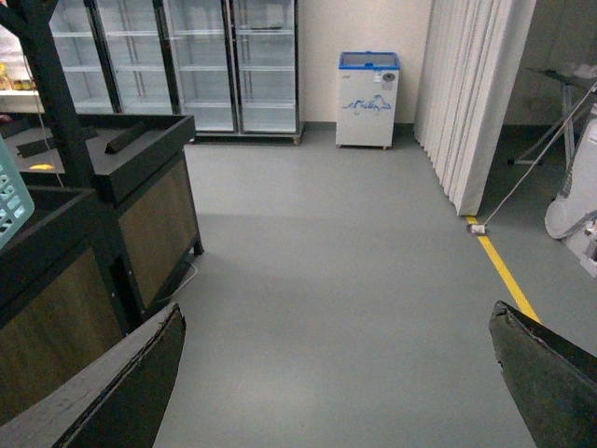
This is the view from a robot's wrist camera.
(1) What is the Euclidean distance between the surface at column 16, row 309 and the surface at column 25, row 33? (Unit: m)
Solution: 0.584 metres
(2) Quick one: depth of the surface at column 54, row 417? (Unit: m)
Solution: 0.062 metres
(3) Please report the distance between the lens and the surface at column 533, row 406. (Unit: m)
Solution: 0.083 metres
